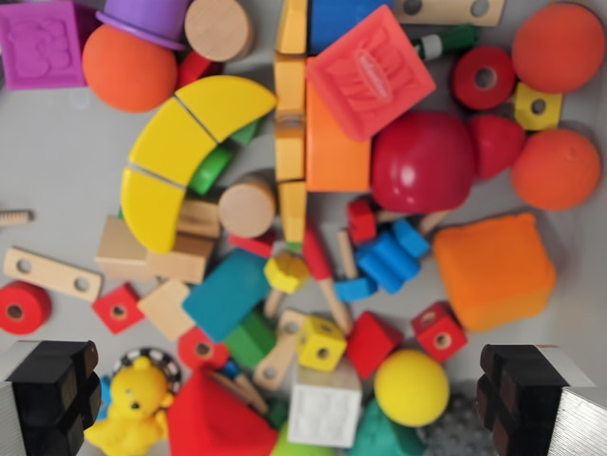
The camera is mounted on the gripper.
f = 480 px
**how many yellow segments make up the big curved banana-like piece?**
It's made up of three yellow segments.

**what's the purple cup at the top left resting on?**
an orange ball

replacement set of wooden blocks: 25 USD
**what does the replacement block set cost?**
The replacement block set costs 25 USD.

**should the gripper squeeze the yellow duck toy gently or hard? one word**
Gently

**How far is the yellow rubber duck at column 132, row 409 from where the picture was taken (cm)?**
42.8

